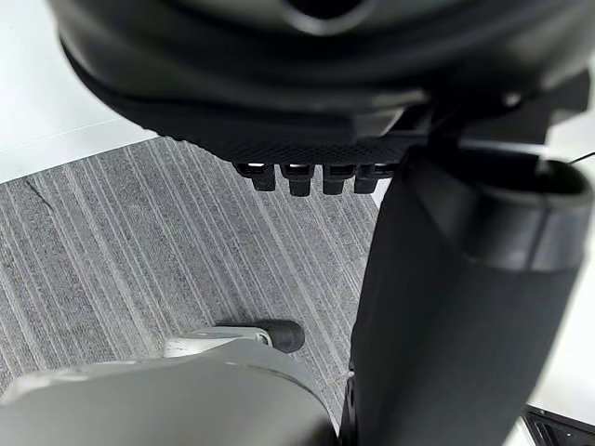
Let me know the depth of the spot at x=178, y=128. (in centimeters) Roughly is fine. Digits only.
6
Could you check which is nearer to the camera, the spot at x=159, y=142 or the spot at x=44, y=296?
spot at x=44, y=296
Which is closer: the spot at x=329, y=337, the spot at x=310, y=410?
spot at x=310, y=410
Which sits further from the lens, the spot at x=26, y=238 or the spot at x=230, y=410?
spot at x=26, y=238
